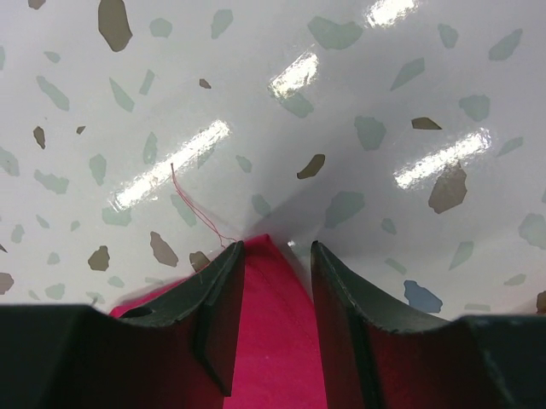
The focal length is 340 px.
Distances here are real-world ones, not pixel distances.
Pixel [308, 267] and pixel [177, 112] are 8.9 cm apart.
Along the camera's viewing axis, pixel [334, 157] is 13.3 cm out.
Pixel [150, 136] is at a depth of 14.5 cm.
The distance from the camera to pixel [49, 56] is 14.0 cm.
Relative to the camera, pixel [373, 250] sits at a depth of 14.6 cm.
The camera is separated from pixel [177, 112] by 13.9 cm.
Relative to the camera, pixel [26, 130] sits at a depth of 15.6 cm.
